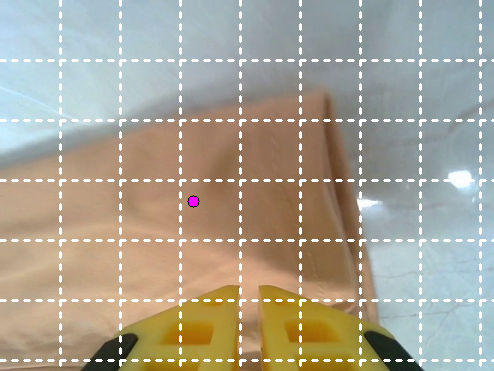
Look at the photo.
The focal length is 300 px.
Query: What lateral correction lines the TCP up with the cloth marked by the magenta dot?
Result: Left: 1.8 cm.
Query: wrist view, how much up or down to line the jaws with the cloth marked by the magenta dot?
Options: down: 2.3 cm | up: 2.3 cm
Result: up: 2.3 cm
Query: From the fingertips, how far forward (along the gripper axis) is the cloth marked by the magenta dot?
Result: 2.1 cm.
